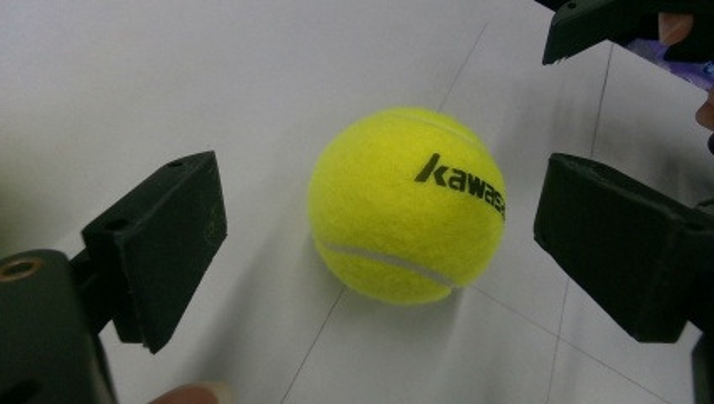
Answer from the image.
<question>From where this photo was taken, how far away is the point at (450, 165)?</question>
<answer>10.1 centimetres.</answer>
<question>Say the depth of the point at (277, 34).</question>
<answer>20.0 centimetres.</answer>
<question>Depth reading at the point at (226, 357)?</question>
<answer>12.2 centimetres.</answer>
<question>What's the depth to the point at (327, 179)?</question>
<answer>10.8 centimetres.</answer>
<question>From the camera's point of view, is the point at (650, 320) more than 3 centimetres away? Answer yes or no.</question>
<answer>Yes.</answer>
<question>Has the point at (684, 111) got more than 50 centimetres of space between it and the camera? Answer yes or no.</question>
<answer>No.</answer>
